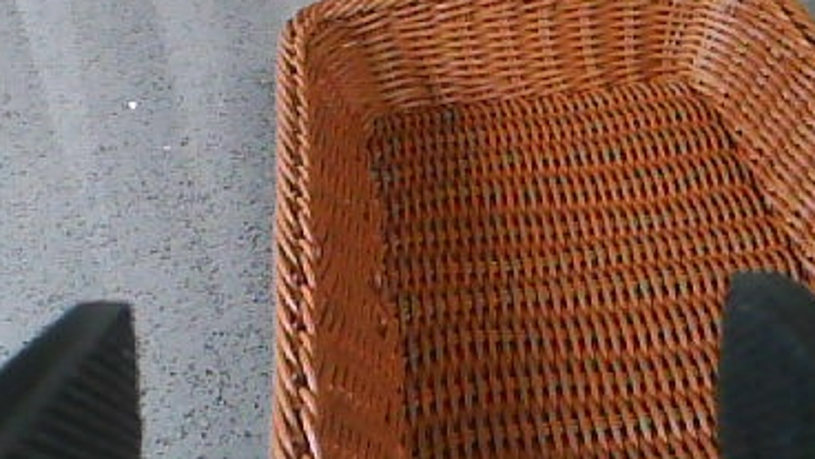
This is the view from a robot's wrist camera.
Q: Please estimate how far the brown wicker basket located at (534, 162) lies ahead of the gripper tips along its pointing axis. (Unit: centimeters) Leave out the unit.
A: 35.4
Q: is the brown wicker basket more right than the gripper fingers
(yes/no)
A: Yes.
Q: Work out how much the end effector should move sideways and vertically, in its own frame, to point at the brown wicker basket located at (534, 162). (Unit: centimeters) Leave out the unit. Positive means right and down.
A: (4.2, 13.5)
